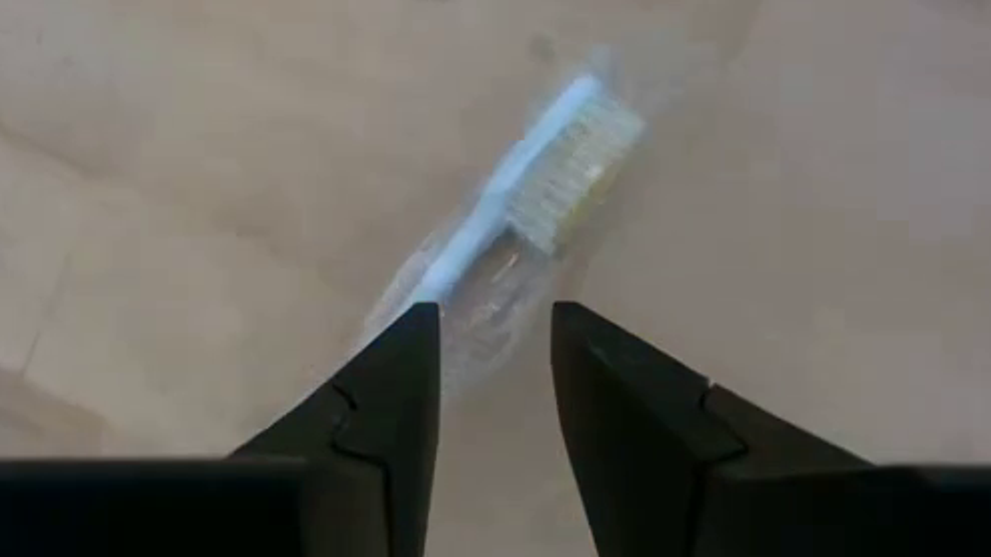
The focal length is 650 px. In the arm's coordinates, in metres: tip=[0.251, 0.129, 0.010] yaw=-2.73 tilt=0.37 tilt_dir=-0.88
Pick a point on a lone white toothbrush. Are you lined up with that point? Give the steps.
Lone white toothbrush: at (533, 211)
Spot straight below the gripper: (494, 308)
Offset right in the image ~ 0.007 m
Offset up in the image ~ 0.020 m
Image right, in the arm's axes = (cos(yaw), sin(yaw)) = (cos(-2.73), sin(-2.73)) = (-0.916, -0.400)
Image up, in the arm's axes = (-sin(yaw), cos(yaw)) = (0.400, -0.916)
Move = offset right * image right + offset up * image up = 0.007 * (-0.916, -0.400) + 0.020 * (0.400, -0.916) = (0.002, -0.021) m
Target = tip + move = (0.251, 0.129) + (0.002, -0.021) = (0.253, 0.108) m
Length of the move = sqrt(0.002**2 + (-0.021)**2) = 0.021 m
Lined up (within 0.02 m)? 0.021 >= 0.02, so no
